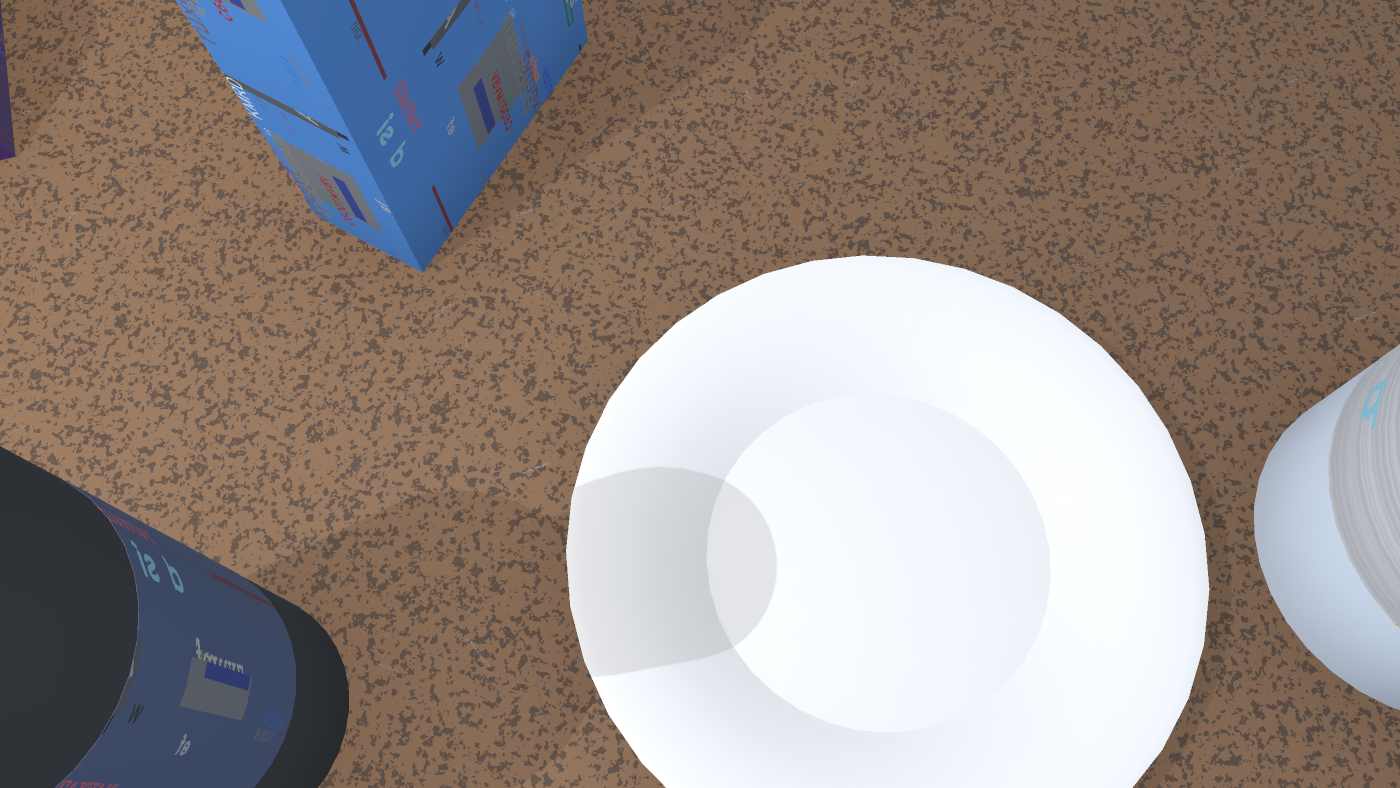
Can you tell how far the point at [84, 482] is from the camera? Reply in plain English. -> It's roughly 31.5 centimetres from the lens.
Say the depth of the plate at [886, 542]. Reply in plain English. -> 30.3 centimetres, roughly.
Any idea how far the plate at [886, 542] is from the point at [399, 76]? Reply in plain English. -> It's about 16.3 centimetres.
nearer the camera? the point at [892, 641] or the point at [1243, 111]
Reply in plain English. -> The point at [892, 641] is closer.
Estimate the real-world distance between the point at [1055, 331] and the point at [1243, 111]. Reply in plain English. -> Close to 10.4 centimetres.
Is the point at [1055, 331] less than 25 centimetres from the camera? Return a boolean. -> false
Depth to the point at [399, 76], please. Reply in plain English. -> Around 27.5 centimetres.
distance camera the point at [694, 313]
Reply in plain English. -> 31.1 centimetres.
